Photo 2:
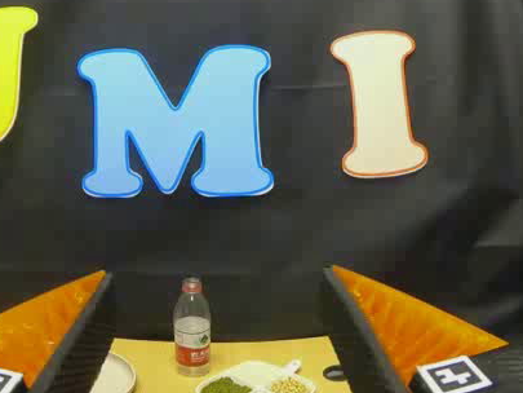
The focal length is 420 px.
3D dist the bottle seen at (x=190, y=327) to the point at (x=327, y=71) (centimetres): 55.4
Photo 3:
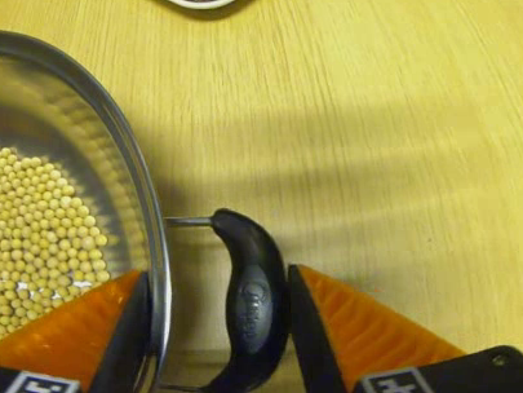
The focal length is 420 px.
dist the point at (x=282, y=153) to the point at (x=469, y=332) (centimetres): 15.0
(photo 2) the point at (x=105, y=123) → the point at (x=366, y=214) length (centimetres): 51.0
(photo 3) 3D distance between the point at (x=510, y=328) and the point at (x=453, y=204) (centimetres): 8.6
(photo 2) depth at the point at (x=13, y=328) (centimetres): 9.3
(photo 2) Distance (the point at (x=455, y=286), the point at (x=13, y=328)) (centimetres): 85.6
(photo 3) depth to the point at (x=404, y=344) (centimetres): 10.3
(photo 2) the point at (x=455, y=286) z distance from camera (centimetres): 78.7
